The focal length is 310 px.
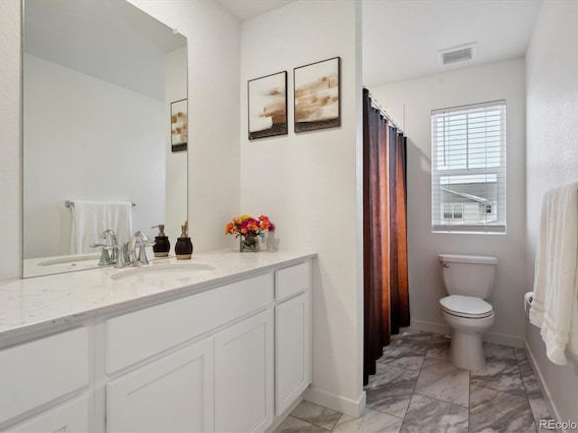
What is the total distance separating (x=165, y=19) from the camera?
169cm

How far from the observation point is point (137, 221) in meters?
1.60

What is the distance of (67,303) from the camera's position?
0.85 metres

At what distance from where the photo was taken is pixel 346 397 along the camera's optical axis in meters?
1.85

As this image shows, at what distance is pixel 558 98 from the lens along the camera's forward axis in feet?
5.65

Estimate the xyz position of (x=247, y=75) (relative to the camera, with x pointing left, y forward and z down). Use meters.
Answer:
(0.29, 2.22, -1.00)

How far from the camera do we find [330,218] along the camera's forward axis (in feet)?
6.25

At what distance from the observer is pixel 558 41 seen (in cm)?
169

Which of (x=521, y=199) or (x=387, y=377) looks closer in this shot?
(x=387, y=377)

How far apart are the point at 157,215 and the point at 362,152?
1318mm

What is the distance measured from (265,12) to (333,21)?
1.77 ft

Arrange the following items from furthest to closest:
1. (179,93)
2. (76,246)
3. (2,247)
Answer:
(179,93)
(76,246)
(2,247)

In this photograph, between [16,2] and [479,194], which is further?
[479,194]

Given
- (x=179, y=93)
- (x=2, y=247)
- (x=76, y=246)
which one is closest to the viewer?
(x=2, y=247)

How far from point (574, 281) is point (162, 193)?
1.82 m

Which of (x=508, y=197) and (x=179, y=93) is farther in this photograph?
(x=508, y=197)

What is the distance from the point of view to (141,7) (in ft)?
5.18

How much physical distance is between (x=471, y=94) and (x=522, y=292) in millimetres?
1815

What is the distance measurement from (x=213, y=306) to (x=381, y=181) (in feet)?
5.69

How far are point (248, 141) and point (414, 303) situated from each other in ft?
7.60

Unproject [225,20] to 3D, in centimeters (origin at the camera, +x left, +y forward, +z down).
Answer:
(43, 210, -132)

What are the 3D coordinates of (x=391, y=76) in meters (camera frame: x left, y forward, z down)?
(-1.00, 3.12, -1.37)

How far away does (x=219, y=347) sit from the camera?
1225 millimetres
